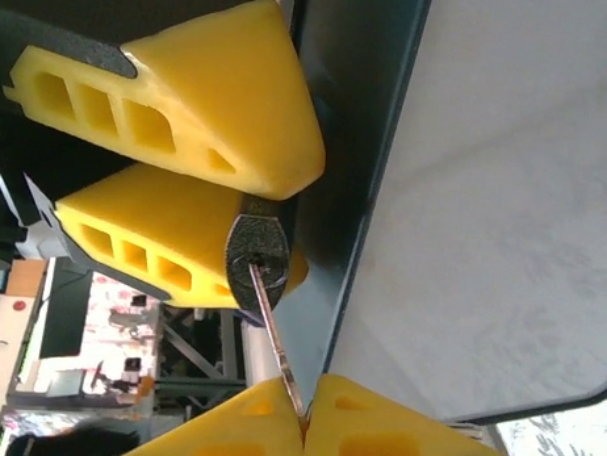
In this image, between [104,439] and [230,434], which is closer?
[230,434]

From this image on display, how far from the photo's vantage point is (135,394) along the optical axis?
3582mm

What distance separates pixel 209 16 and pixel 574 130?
0.072 meters

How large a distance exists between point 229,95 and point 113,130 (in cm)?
2.8

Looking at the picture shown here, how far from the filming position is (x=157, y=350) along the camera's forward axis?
3779mm

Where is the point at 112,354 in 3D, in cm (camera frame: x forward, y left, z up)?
(373.3, 139.2, -91.7)

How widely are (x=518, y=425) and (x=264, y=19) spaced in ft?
1.061

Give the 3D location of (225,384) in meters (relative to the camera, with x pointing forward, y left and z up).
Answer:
(3.604, 0.546, -1.088)

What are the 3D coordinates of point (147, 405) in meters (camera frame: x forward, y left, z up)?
(3.419, 1.035, -1.176)

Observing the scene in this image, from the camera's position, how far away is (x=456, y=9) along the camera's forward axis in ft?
0.277

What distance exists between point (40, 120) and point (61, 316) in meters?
1.048

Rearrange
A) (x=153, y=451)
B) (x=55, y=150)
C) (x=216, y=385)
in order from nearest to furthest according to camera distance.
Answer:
1. (x=153, y=451)
2. (x=55, y=150)
3. (x=216, y=385)

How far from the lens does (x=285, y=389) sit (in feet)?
0.285

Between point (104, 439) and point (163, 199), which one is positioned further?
point (104, 439)

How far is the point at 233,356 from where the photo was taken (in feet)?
12.300

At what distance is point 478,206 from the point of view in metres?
0.106

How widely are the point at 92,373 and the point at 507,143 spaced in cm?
401.0

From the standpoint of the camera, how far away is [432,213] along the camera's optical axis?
0.106 metres

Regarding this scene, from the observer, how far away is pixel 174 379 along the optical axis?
11.900 feet

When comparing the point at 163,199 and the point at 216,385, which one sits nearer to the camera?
the point at 163,199

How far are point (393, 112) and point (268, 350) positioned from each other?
828 millimetres

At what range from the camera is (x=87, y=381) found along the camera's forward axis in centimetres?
361.4

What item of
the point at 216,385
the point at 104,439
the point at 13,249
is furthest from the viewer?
the point at 216,385
